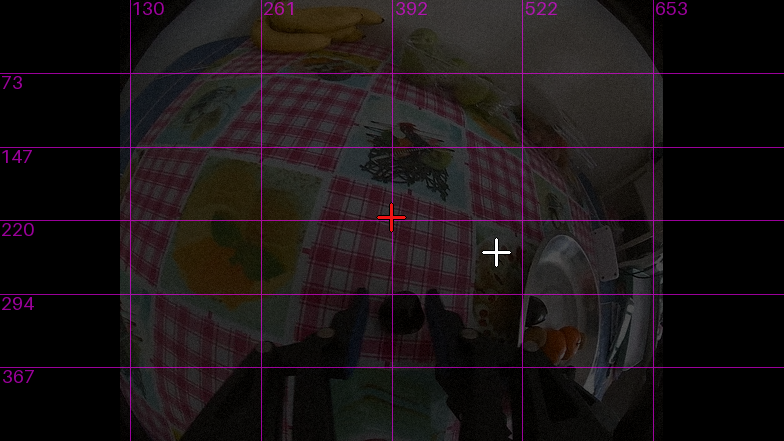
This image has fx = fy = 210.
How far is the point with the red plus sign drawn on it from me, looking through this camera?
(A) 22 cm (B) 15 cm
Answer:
B
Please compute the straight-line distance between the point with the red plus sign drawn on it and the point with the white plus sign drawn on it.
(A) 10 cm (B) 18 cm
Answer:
A
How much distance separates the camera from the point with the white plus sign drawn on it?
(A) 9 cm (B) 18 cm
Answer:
B
